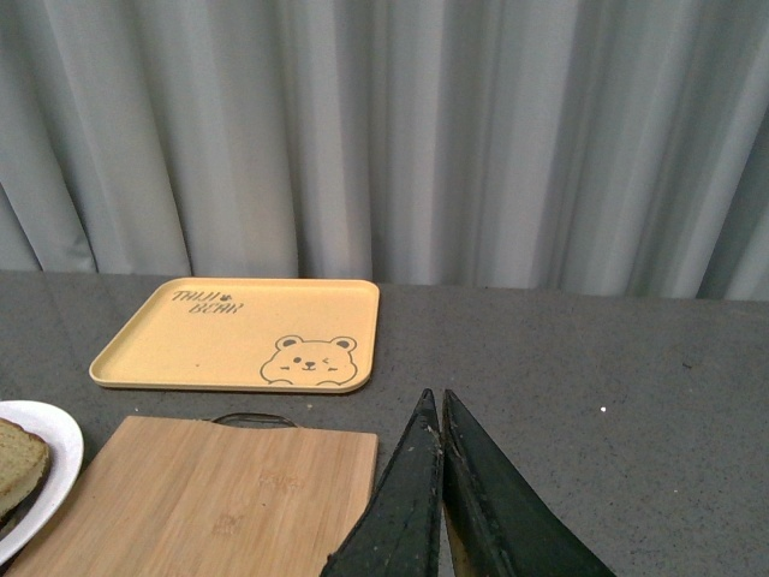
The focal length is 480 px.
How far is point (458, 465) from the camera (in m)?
0.077
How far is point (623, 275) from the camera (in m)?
0.681
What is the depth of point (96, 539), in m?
0.354
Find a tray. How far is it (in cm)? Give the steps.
Position in the image: (268, 335)
Opposite edges: (119, 332), (373, 337)
Size in pixels = sqrt((373 - 119)^2 + (337 - 332)^2) = 254 px
Actual size: about 31.6 cm
Distance = focal length * actual size / size in pixels = 480 * 31.6 / 254 = 59.7 cm
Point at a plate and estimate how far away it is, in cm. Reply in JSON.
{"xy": [43, 420], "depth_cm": 43.1}
